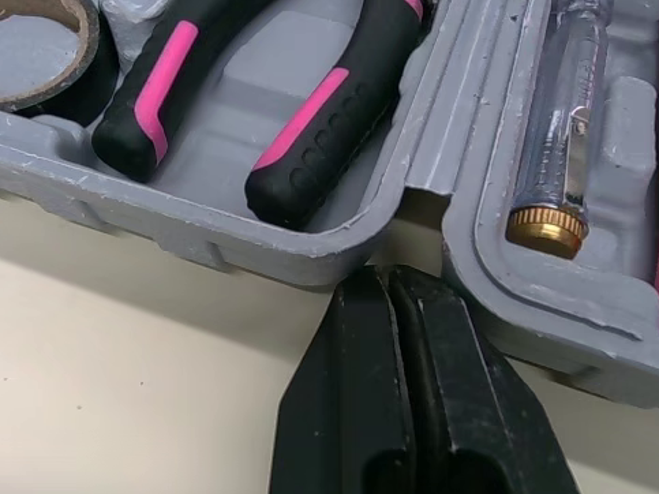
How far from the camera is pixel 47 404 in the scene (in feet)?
0.298

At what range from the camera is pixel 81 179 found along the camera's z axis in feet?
0.289

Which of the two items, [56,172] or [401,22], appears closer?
[56,172]

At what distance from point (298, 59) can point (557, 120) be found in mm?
56

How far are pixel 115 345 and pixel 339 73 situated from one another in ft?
0.212

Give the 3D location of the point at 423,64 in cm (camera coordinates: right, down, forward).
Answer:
(1.9, -3.7, 10.6)

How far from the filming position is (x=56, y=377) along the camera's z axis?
0.093 meters

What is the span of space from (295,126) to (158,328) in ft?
0.143

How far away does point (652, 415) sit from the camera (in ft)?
0.290

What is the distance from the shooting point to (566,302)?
7.6cm

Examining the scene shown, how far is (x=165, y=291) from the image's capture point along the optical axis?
10.0 centimetres

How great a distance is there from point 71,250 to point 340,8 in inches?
3.21

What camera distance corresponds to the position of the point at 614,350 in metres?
0.074

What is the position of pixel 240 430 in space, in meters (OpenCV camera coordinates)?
(-0.014, 0.030, 0.088)

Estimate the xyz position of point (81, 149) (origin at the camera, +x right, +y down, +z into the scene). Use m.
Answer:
(-0.048, -0.019, 0.103)

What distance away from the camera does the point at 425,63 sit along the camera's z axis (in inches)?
4.17

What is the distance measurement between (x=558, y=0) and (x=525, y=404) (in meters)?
0.096

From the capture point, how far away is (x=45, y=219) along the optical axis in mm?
109

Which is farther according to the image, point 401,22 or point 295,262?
point 401,22

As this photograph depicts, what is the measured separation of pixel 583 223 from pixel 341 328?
0.153ft
